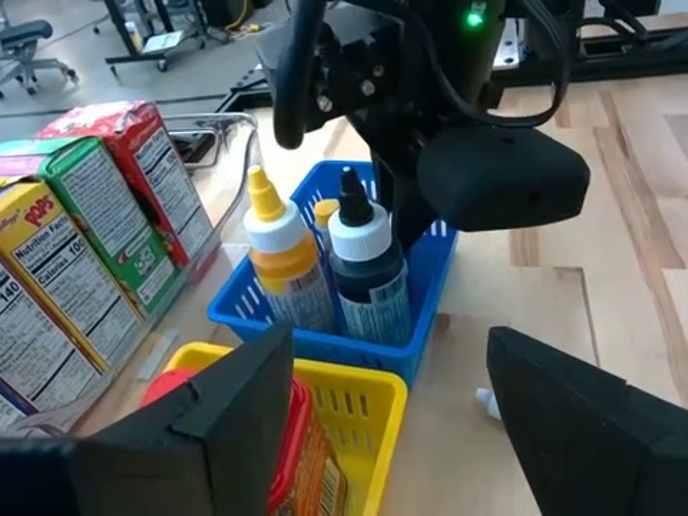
> Which vertical direction in the image takes the gripper away from the yellow basket at (346,409), down or up?
up
> which way does the yellow basket at (346,409) move in the image to get to the taller black bottle at (367,273), up or down?
up
> If a person nudged the yellow bottle at (281,265) into line with the gripper, toward which side of the image would they nudge it?
right
